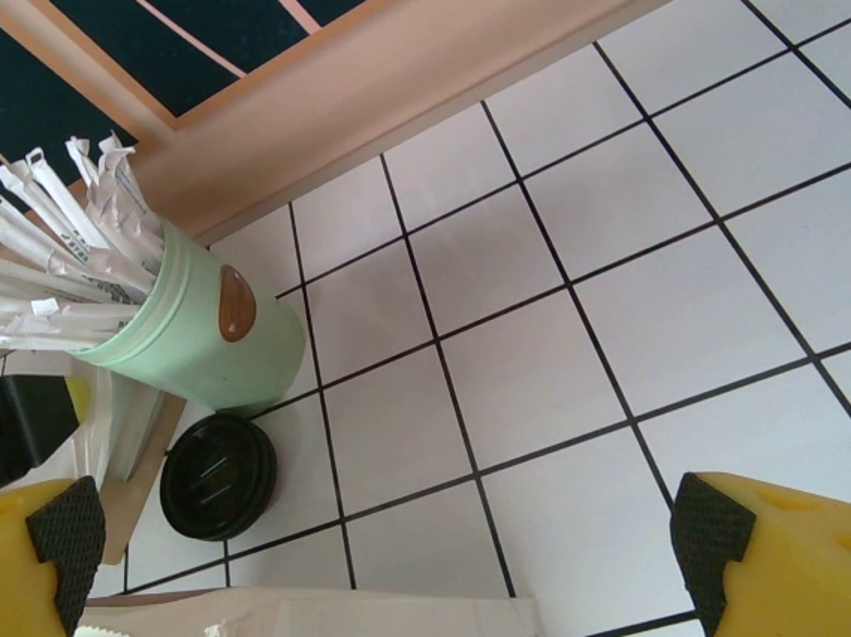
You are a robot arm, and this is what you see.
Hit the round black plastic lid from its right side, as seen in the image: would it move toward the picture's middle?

no

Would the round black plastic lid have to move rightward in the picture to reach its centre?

yes

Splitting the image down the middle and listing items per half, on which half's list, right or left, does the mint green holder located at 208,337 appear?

left

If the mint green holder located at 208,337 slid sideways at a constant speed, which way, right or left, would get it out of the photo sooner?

left

